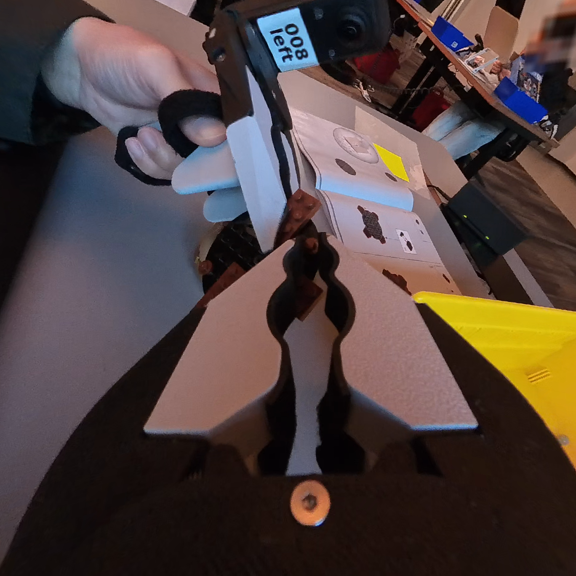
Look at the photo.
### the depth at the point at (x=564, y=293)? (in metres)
It's 2.492 m away.

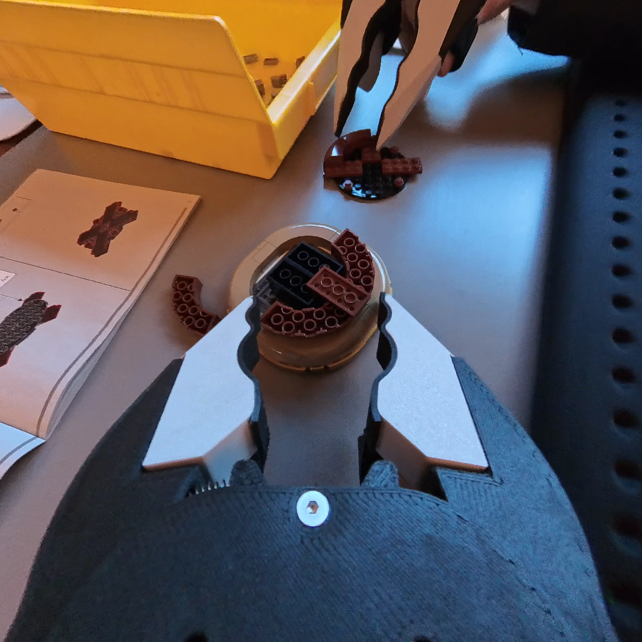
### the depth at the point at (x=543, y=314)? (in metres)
It's 0.163 m away.

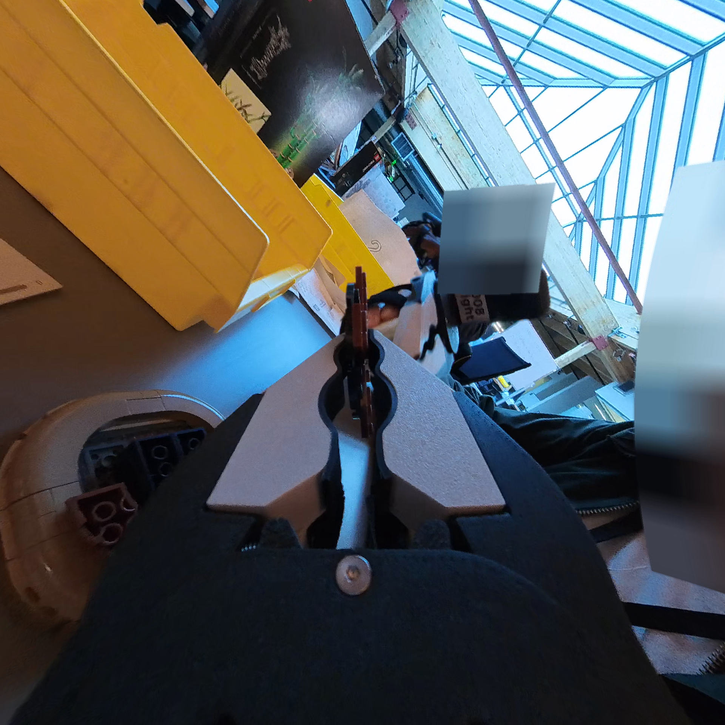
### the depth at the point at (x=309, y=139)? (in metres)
It's 0.457 m away.

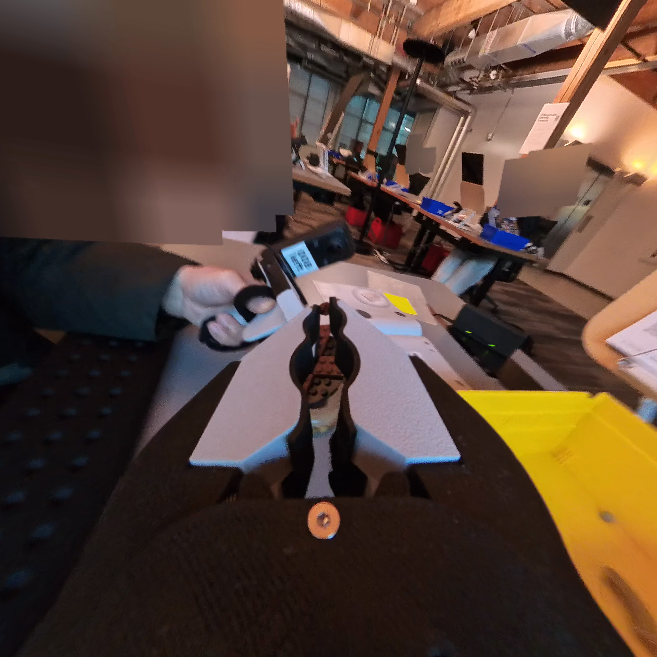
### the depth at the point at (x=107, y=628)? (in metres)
It's 0.039 m away.

